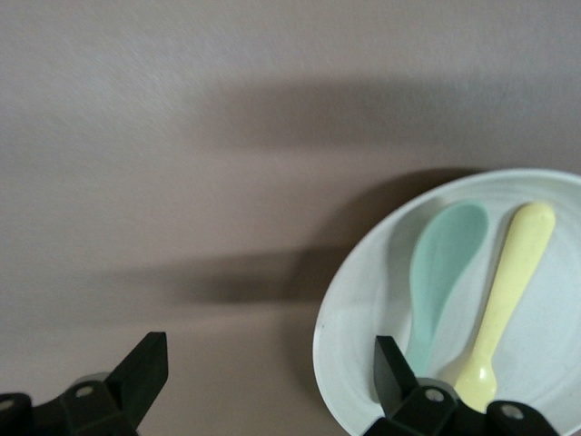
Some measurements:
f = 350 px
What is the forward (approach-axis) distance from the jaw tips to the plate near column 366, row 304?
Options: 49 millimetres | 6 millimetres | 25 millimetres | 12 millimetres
49 millimetres
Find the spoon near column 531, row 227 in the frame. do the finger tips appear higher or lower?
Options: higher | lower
lower
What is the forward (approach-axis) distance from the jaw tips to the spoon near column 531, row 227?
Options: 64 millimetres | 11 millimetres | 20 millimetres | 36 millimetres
36 millimetres
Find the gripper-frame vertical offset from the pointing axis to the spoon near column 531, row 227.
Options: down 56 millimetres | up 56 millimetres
up 56 millimetres
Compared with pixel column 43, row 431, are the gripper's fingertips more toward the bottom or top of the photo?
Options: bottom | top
top
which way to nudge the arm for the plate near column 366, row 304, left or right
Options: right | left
right
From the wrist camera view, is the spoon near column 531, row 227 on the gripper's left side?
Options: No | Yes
No
